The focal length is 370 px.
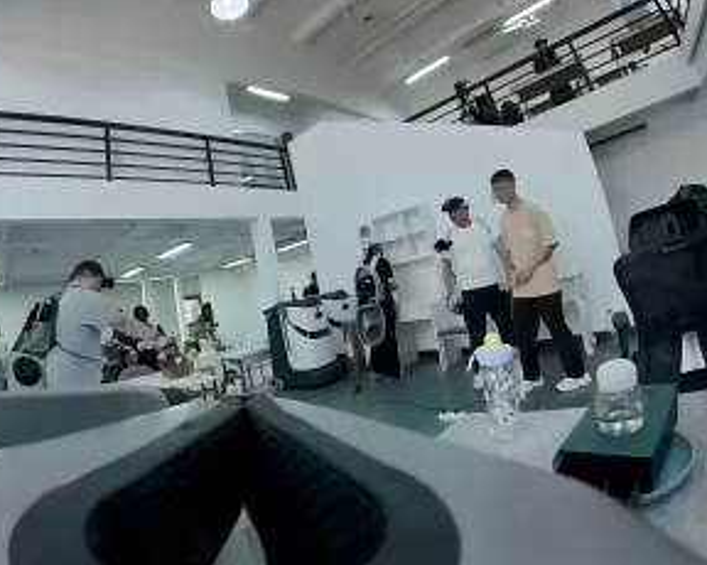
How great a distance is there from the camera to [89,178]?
3.34 metres

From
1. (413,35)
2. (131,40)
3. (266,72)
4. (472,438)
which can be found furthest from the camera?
(413,35)

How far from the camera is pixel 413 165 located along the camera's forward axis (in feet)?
14.93

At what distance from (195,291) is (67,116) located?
10.716 feet

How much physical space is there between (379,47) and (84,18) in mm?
5305

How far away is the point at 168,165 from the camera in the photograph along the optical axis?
13.545 feet

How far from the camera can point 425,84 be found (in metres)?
6.88

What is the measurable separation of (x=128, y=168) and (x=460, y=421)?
14.242 ft

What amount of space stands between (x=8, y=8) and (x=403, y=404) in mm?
6364

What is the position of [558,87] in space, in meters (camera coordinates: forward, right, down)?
(4.769, 3.054, -2.589)

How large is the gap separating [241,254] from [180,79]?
2857 mm

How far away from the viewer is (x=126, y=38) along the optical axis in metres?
3.66

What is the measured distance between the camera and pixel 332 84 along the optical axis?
6578 millimetres

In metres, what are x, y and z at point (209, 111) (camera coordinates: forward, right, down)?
(4.678, -2.002, -2.471)

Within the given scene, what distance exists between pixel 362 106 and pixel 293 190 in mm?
2662

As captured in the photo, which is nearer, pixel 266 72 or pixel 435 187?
pixel 435 187

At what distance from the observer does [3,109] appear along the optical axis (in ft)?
8.34

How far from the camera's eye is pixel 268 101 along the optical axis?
568.7 cm

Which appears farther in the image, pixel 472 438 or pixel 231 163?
pixel 231 163

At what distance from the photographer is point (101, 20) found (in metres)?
3.38

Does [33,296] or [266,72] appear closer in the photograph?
[33,296]

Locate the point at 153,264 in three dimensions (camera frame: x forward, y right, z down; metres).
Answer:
(5.083, -3.018, -0.213)

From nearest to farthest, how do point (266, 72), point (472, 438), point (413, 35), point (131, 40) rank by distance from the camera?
point (472, 438), point (131, 40), point (266, 72), point (413, 35)
